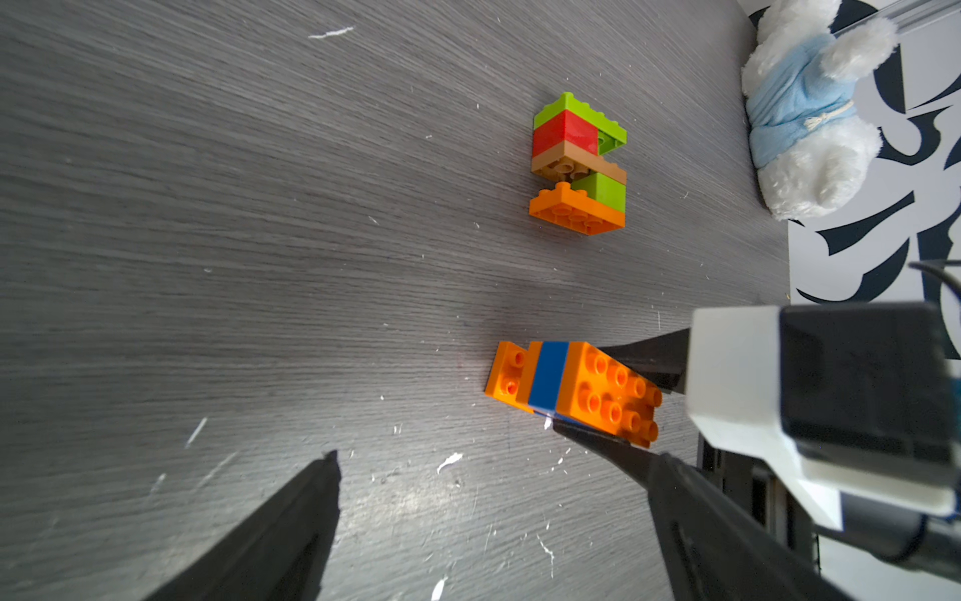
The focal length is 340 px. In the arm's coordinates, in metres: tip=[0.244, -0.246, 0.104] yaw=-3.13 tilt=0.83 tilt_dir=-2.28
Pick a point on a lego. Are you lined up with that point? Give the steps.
Lego: pixel (582, 387)
Spot straight below the gripper: (384, 416)
Offset right in the picture ~ 0.064 m
Offset up in the picture ~ 0.016 m
Picture right, in the arm's axes = (cos(yaw), sin(yaw)) = (cos(-3.13), sin(-3.13)) = (-1.000, -0.012)
Picture up, in the arm's axes = (-sin(yaw), cos(yaw)) = (0.012, -1.000)
Move = offset right * picture right + offset up * picture up = 0.064 * (-1.000, -0.012) + 0.016 * (0.012, -1.000) = (-0.064, -0.017) m
Goal = tip + move = (0.244, -0.246) + (-0.064, -0.017) = (0.180, -0.263) m
Distance to move = sqrt((-0.064)**2 + (-0.017)**2) = 0.066 m
Lined up (within 0.02 m)? 0.066 >= 0.02, so no
